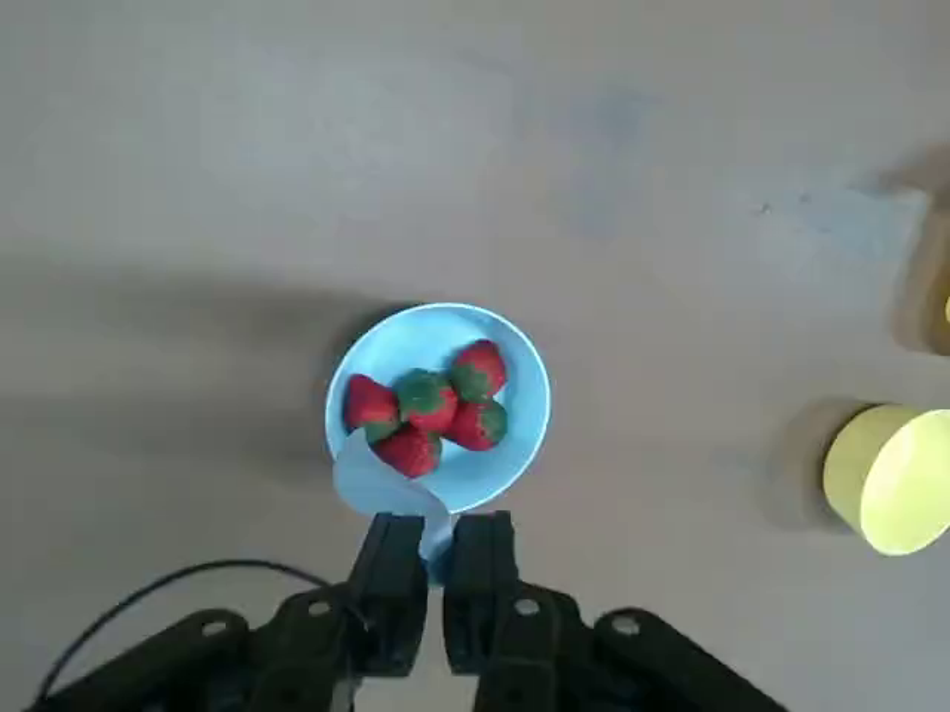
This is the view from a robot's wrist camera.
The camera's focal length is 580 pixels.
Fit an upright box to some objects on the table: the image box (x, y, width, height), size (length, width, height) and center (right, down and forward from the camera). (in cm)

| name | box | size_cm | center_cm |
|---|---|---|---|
| light blue bowl | [325, 303, 226, 210] | [11.5, 10.4, 4.5] | [-1.7, 2.1, 32.4] |

